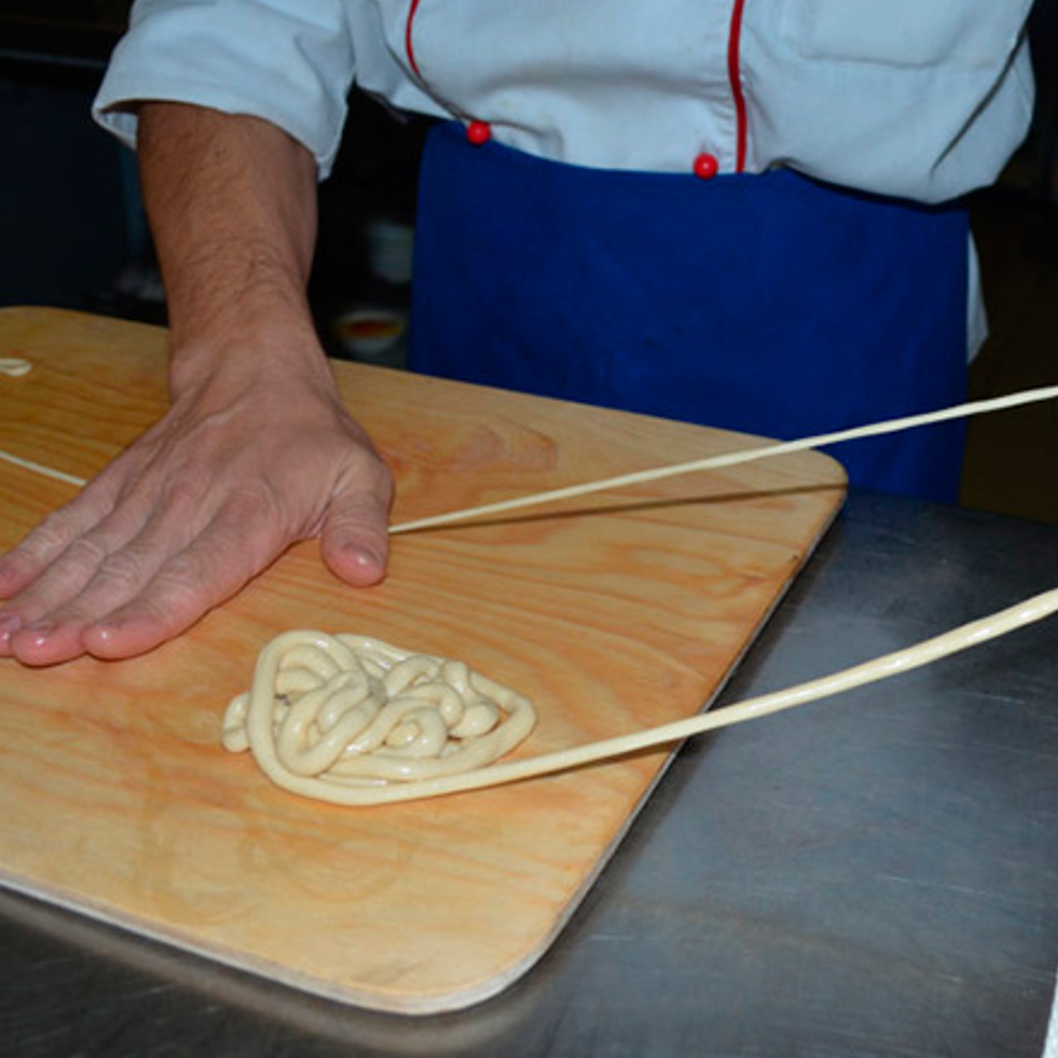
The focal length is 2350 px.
nearer of the blue apron at (697, 302) and the stretched noodle dough at (466, 757): stretched noodle dough
range to the sleeve cuff at (232, 46) (inches): 52.7
camera depth of the dough loop at (367, 716) (inches): 39.8
